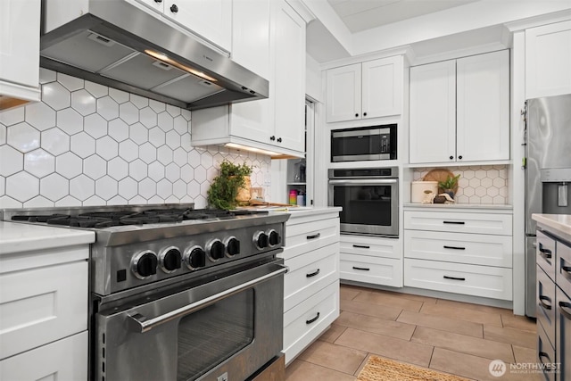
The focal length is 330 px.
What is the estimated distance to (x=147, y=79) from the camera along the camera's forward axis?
5.33 ft

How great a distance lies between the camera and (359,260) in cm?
354

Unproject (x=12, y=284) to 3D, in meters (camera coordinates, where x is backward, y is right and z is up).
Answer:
(-0.73, -0.60, -0.21)

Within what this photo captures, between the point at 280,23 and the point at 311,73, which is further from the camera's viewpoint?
the point at 311,73

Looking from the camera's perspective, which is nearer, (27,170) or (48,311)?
(48,311)

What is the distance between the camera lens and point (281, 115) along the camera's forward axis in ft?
7.79

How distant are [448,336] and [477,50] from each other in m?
2.79

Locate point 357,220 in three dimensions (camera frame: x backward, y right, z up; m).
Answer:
(-3.57, 0.78, -0.33)

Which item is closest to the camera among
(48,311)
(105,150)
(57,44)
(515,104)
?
(48,311)

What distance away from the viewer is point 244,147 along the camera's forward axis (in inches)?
86.3

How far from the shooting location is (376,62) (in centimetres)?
353

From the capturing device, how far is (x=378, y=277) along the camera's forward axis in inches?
136

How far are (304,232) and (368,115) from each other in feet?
6.74

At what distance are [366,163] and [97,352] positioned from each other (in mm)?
3062

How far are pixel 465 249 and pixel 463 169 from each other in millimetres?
979

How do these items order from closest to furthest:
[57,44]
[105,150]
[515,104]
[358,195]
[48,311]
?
[48,311]
[57,44]
[105,150]
[515,104]
[358,195]

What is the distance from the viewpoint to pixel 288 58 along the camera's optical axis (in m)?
2.45

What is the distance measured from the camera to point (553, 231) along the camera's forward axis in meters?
1.40

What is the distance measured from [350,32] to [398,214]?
2000mm

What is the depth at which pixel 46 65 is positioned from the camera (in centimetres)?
137

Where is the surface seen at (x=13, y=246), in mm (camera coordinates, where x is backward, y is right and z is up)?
(-720, -592, -122)

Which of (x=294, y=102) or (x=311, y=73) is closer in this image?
(x=294, y=102)

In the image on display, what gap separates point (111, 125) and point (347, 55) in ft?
8.95
